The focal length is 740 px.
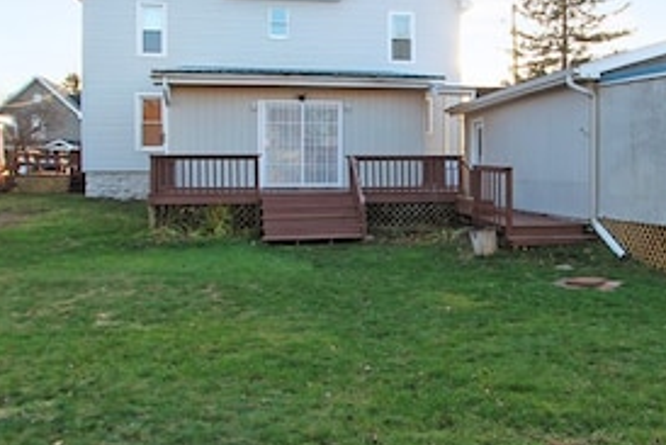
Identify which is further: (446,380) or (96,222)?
(96,222)

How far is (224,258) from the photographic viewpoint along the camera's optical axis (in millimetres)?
11632

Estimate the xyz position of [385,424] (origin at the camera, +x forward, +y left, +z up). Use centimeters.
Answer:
(450, -34, -122)

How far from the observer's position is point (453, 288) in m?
8.93

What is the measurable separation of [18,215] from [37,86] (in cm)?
2929

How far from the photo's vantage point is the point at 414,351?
20.1 ft

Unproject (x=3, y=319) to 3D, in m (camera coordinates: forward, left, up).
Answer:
(7.64, 3.14, -0.94)

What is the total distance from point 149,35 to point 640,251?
614 inches

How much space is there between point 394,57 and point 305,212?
9.10 meters

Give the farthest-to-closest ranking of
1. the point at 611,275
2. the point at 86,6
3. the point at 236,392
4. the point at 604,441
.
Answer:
the point at 86,6, the point at 611,275, the point at 236,392, the point at 604,441

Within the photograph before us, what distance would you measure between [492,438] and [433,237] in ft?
31.7

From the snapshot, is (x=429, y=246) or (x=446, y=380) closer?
(x=446, y=380)

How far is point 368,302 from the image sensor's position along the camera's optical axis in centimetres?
820

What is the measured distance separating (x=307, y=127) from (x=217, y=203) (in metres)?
3.56

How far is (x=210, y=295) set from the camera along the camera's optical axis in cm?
878

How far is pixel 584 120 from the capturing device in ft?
38.8

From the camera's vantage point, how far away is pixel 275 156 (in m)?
17.4

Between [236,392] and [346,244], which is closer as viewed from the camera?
[236,392]

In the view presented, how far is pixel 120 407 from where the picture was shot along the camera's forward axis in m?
4.99

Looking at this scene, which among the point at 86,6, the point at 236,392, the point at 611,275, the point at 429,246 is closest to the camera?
the point at 236,392

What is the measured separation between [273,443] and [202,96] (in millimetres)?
14338

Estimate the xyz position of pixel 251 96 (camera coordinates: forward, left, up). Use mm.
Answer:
(17550, 1817, 2963)

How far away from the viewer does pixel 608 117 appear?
11151 mm
